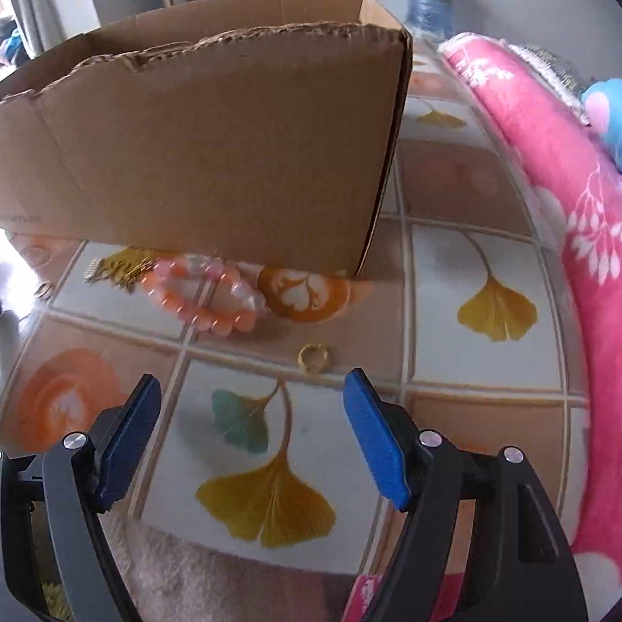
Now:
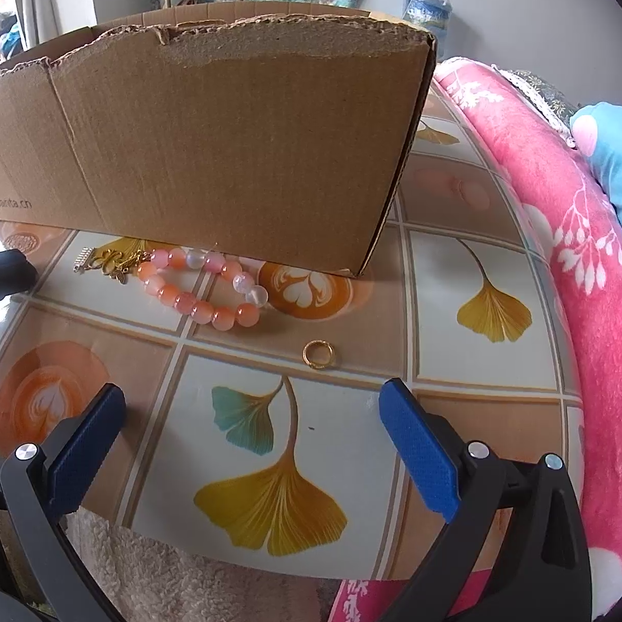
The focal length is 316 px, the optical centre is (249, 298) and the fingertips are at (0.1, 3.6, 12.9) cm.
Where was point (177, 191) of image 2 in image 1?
[171, 202]
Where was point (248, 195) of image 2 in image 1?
[239, 203]
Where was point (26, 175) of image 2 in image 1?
[31, 193]
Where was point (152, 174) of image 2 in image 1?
[146, 188]
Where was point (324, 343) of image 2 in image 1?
[319, 346]
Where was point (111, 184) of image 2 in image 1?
[109, 199]
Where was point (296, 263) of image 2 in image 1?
[294, 266]
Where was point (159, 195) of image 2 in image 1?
[155, 206]
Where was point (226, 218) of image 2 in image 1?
[221, 225]
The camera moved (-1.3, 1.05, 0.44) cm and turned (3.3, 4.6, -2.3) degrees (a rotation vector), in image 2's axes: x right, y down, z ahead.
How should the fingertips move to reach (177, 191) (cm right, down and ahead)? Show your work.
Same point in image 1: (171, 202)
Lens distortion: small
With the camera's turn undone = (171, 202) rotated by (-3.3, -4.6, 2.3) degrees = (149, 216)
Shift in x = 149 − 177 = -28 px
Pixels from centre = 149 − 249 = -100 px
Depth = (focal length × move right − pixels from centre × move ahead) ÷ shift = (316 × (-1.3) − (-100) × 0.44) ÷ (-28) = (-410.8 − (-44)) ÷ (-28) = -366.8 ÷ (-28) = 13.1 cm
Right of the camera ≈ -3.2 cm
Down from the camera ≈ -4.7 cm
From the fingertips = (right, down, depth) − fingertips = (-3.2, -4.7, 13.1) − (0.1, 3.6, 12.9) = (-3.3, -8.3, 0.2) cm
If I closed now, would that point be between the fingertips? no
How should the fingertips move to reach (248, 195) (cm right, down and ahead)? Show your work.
Same point in image 1: (239, 203)
Lens distortion: small
With the camera's turn undone = (239, 203) rotated by (-3.3, -4.6, 2.3) degrees = (217, 221)
Shift in x = 217 − 248 = -31 px
Pixels from centre = 217 − 249 = -32 px
Depth = (focal length × move right − pixels from centre × move ahead) ÷ shift = (316 × (-1.3) − (-32) × 0.44) ÷ (-31) = (-410.8 − (-14.08)) ÷ (-31) = -396.72 ÷ (-31) = 12.8 cm
Right of the camera = (x − centre x) × depth ÷ focal length = (248 − 249) × 12.8 ÷ 316 = 0.0 cm
Down from the camera = (y − centre y) × depth ÷ focal length = (195 − 298) × 12.8 ÷ 316 = -4.2 cm
From the fingertips = (right, down, depth) − fingertips = (0.0, -4.2, 12.8) − (0.1, 3.6, 12.9) = (-0.1, -7.8, -0.1) cm
If I closed now, would that point be between the fingertips? no
